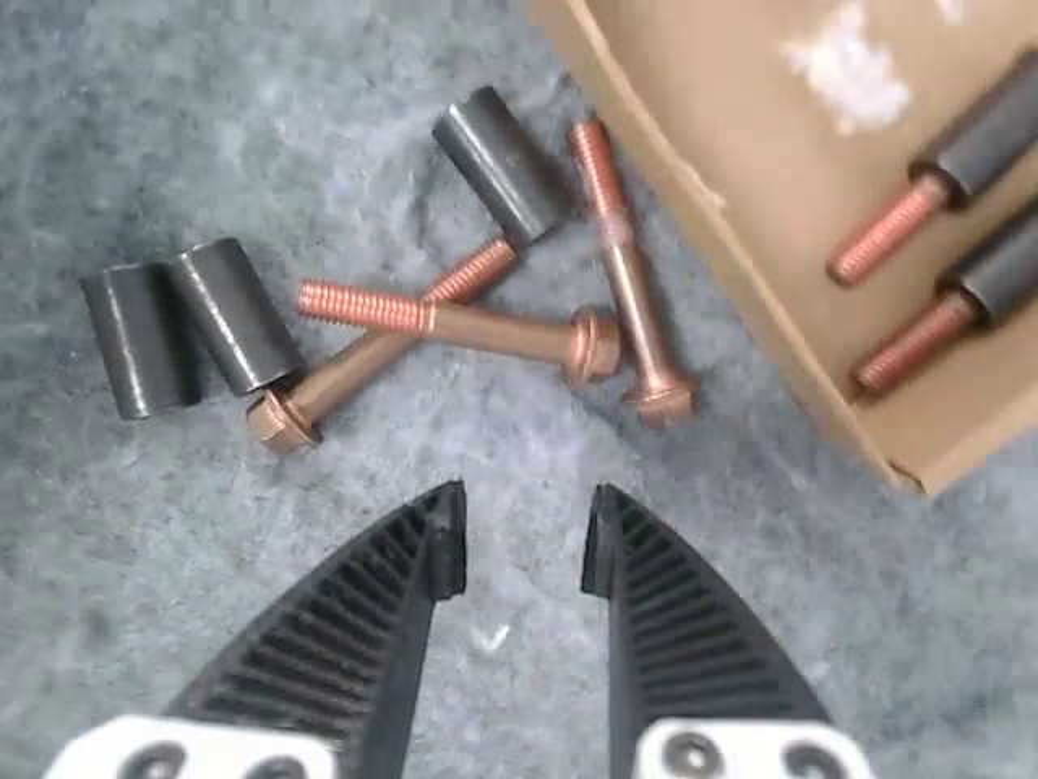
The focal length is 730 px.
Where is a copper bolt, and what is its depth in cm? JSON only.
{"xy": [660, 396], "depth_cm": 17.5}
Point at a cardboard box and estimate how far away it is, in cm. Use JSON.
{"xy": [725, 130], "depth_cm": 17.9}
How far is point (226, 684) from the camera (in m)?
0.08
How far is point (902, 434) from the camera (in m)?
0.17
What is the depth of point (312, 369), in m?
0.18
